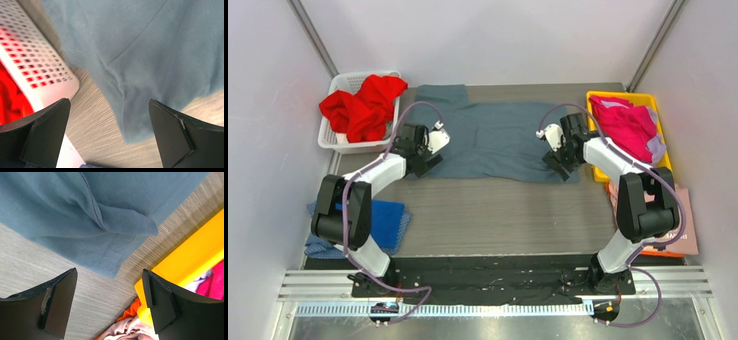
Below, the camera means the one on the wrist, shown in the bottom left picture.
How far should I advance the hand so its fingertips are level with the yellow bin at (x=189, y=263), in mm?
About 24 mm.
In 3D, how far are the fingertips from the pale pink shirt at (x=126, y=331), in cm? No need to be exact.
About 17 cm straight-line.
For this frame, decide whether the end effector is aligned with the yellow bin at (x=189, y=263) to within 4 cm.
no
